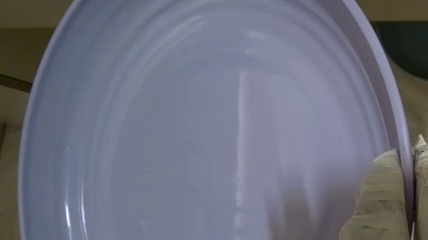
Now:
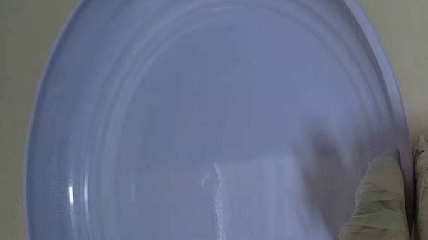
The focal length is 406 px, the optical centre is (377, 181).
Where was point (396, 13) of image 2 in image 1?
out of view
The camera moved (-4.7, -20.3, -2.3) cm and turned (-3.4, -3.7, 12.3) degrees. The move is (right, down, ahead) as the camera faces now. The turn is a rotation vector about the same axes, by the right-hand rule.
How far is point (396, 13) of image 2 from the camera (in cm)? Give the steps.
Same point in image 1: out of view, so can't triangulate
Estimated depth ≈ 14.9 cm
